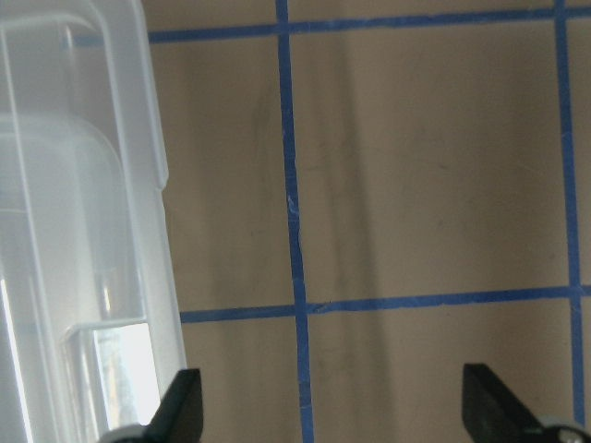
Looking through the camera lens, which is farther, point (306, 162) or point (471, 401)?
point (306, 162)

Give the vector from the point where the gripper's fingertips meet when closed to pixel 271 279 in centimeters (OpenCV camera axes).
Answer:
(-3.4, -0.8, 20.7)

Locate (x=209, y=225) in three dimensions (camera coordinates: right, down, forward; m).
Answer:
(-0.075, 0.003, 0.365)

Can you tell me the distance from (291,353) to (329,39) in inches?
10.55

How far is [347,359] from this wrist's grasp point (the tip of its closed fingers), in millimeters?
221

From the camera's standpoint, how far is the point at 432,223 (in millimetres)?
366

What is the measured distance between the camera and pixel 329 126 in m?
0.36

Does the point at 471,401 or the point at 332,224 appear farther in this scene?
the point at 332,224

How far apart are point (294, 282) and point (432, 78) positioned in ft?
0.68

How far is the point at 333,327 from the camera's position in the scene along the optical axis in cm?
36.9

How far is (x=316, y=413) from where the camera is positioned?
0.37 m

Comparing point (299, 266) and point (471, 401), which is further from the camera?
point (299, 266)

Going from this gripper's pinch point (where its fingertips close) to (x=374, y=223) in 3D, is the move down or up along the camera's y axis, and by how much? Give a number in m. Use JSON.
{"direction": "up", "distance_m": 0.056}

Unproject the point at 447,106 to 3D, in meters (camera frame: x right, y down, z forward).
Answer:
(0.127, -0.097, 0.363)

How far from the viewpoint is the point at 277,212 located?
0.36 metres

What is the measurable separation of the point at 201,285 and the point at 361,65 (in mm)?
230

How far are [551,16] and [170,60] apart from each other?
324 millimetres

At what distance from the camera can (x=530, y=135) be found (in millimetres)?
364

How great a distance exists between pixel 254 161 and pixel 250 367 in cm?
17.7

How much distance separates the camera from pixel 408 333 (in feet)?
1.21

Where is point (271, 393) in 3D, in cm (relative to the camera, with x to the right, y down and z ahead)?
(-2.2, 14.9, 37.1)

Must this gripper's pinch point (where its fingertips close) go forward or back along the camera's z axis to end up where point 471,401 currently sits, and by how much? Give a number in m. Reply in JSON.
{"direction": "back", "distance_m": 0.022}

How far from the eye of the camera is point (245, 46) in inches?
14.14

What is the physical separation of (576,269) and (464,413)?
290 millimetres

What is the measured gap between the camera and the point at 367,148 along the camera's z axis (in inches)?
14.31
